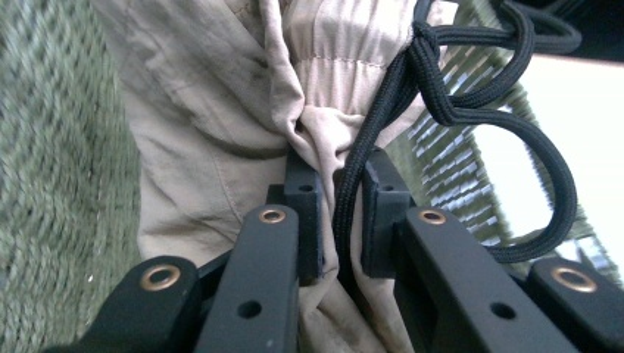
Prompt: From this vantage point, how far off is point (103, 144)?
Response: 21.7 cm

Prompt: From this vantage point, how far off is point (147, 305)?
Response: 5.3 cm

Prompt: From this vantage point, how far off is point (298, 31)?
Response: 9.5 cm

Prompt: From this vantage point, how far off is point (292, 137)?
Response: 9.6 cm

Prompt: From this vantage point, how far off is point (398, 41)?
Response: 9.6 cm

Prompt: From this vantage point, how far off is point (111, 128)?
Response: 22.3 cm

